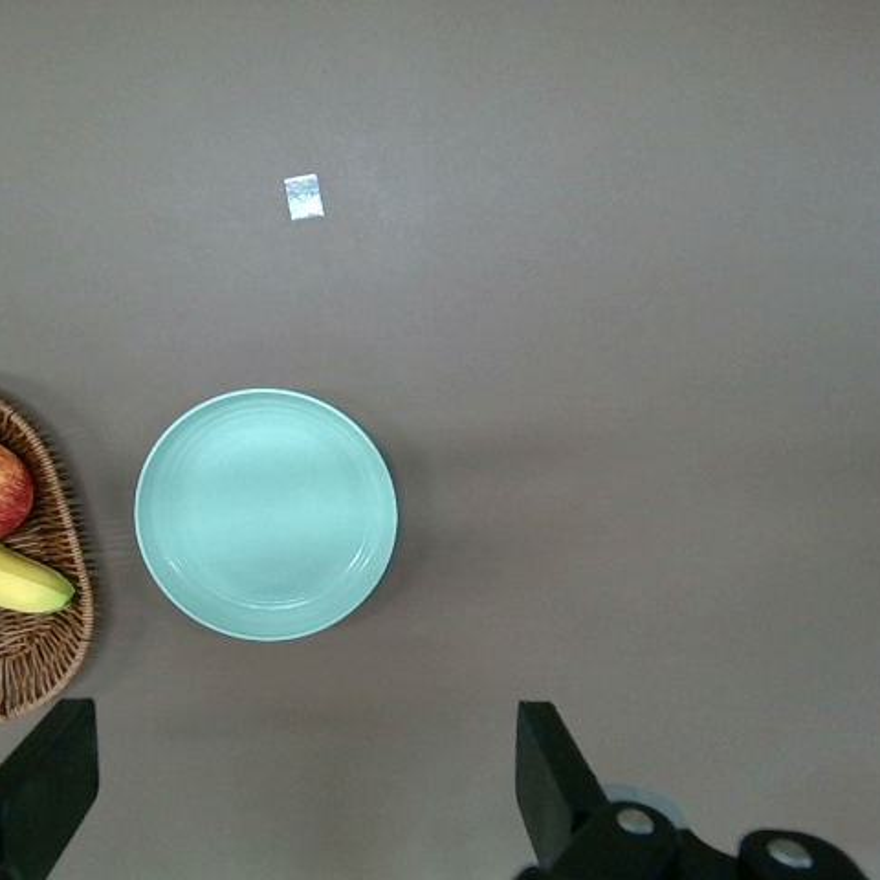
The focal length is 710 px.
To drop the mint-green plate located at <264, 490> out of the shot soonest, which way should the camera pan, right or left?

right

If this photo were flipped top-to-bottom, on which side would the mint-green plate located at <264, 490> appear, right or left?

left

